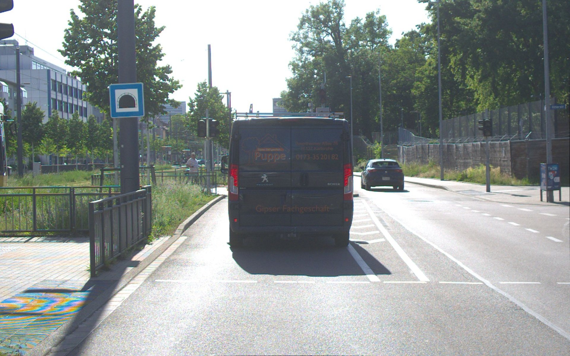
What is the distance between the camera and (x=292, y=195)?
15.7m

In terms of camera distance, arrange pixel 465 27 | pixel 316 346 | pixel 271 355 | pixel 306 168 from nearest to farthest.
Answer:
pixel 271 355 < pixel 316 346 < pixel 306 168 < pixel 465 27

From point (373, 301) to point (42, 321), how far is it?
3.57 metres

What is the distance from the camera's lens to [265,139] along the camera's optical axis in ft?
51.7

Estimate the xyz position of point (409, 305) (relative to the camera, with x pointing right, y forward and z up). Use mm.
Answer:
(1337, 10773, -1377)

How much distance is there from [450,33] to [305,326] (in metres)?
61.7

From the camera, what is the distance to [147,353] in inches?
313

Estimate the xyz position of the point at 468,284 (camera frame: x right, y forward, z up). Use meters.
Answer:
(2.27, 12.45, -1.35)

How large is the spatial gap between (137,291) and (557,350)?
5061 mm

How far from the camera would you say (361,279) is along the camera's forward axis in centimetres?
1296

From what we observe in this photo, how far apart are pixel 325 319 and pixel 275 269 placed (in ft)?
14.2

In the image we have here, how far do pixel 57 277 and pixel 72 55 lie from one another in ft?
51.6

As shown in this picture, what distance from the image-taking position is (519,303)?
10.9m

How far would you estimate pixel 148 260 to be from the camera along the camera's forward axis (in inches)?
597

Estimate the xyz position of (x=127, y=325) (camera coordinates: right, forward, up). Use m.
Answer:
(-1.41, 9.26, -1.37)

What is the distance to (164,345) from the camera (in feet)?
27.5

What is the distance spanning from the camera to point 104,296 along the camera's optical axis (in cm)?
1104

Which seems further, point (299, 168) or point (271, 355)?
point (299, 168)

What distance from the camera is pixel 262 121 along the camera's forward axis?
18319mm

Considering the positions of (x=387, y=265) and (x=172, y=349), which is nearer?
(x=172, y=349)

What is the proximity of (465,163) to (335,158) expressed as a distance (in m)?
48.4

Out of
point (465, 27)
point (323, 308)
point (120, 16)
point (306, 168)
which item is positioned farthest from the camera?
point (465, 27)

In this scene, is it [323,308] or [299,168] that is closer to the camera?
[323,308]
